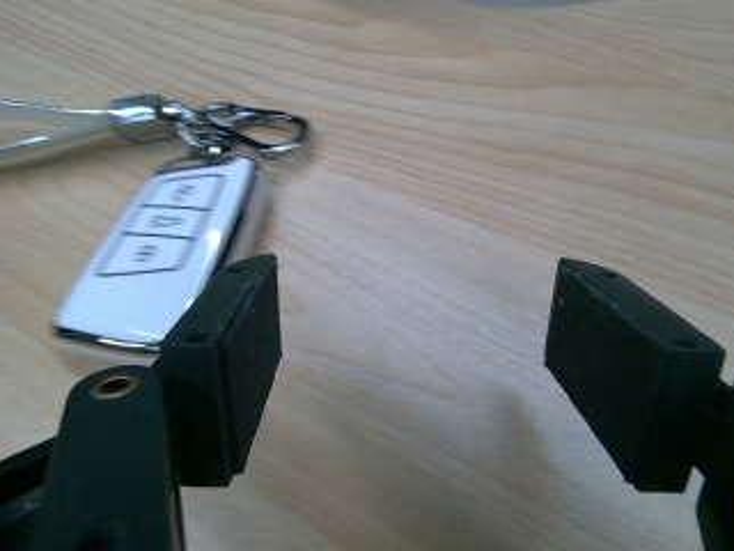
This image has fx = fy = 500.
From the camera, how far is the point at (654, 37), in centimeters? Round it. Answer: 19
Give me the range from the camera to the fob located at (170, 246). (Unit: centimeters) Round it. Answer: 13
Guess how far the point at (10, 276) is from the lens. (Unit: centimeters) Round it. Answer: 15
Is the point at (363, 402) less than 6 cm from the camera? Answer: no
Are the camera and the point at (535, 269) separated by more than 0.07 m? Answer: yes
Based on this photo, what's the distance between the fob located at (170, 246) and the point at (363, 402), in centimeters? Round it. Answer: 6
